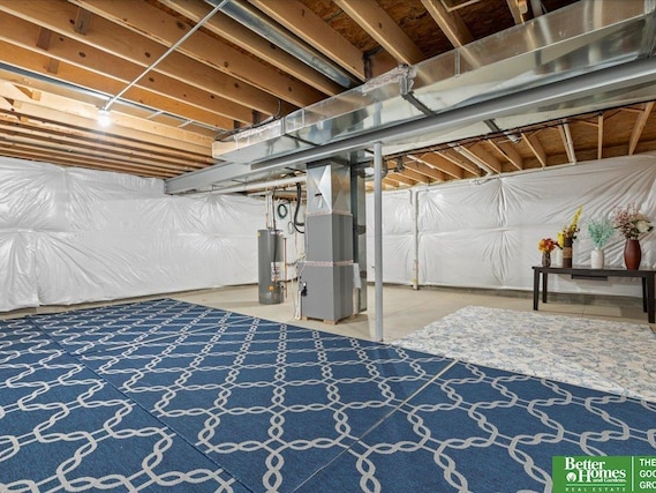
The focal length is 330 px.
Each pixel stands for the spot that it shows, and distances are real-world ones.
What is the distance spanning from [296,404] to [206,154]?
4.03 meters

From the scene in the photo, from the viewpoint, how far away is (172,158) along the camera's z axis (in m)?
5.20

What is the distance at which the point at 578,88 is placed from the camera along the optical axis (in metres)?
2.26

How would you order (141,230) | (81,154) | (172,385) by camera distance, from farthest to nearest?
(141,230), (81,154), (172,385)

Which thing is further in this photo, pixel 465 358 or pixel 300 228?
pixel 300 228

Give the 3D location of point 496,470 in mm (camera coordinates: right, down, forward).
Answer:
(747, 994, 1452)

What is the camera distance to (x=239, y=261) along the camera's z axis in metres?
7.89

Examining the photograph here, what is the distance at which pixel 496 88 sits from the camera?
2.38 meters

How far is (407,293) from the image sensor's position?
678 centimetres

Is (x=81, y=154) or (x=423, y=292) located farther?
(x=423, y=292)

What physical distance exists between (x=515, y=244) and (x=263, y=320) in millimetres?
4799

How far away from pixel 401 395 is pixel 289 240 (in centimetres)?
720

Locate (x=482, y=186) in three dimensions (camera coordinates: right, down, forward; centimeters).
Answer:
(306, -119, 647)

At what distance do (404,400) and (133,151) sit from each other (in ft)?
15.9

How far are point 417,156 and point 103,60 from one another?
4.11 metres

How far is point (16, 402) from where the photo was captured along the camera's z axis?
83.6 inches

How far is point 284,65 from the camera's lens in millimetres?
2579

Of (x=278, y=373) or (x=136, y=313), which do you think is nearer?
(x=278, y=373)

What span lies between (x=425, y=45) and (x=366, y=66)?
1.62 ft

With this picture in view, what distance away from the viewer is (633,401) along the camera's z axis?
2051 mm

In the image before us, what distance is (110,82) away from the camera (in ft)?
9.88

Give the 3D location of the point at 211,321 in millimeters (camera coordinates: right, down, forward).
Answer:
(-1576, 1014, 4388)

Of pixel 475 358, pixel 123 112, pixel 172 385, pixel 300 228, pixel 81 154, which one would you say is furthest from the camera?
pixel 300 228
